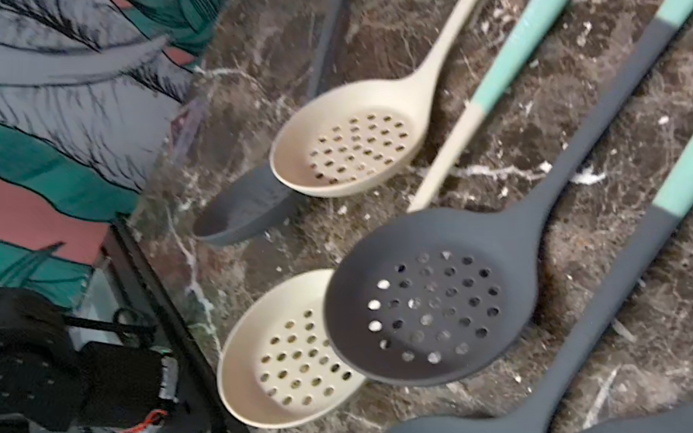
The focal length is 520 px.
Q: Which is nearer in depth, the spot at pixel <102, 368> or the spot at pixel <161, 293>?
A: the spot at pixel <102, 368>
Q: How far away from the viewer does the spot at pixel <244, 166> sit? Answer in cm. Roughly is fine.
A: 53 centimetres
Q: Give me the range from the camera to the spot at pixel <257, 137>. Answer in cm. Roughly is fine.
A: 53 centimetres
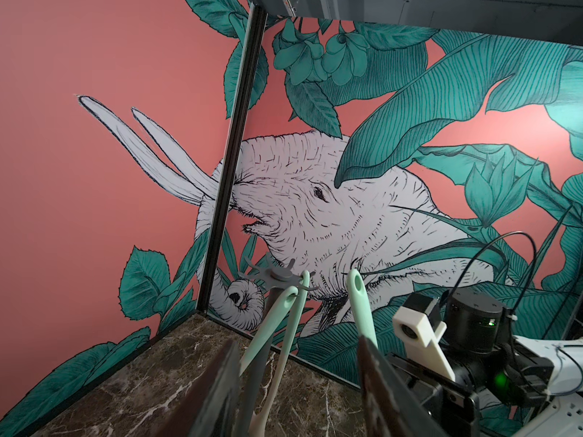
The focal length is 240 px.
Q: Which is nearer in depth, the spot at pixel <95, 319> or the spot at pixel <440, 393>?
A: the spot at pixel <440, 393>
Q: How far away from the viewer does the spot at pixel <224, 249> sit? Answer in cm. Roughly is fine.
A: 89 centimetres
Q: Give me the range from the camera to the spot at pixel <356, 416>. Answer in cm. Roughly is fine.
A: 63 centimetres
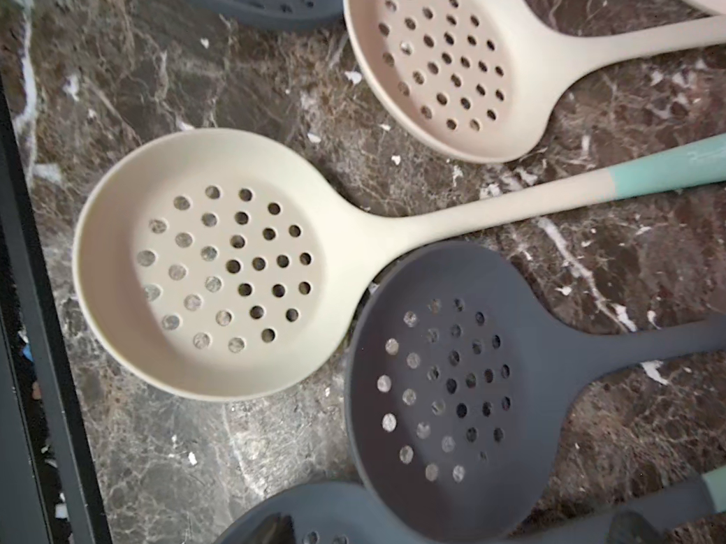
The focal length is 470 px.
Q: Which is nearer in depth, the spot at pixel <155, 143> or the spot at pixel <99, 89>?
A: the spot at pixel <155, 143>
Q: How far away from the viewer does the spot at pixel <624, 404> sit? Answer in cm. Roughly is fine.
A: 19 centimetres
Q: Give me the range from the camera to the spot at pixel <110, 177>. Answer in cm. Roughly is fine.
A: 19 centimetres
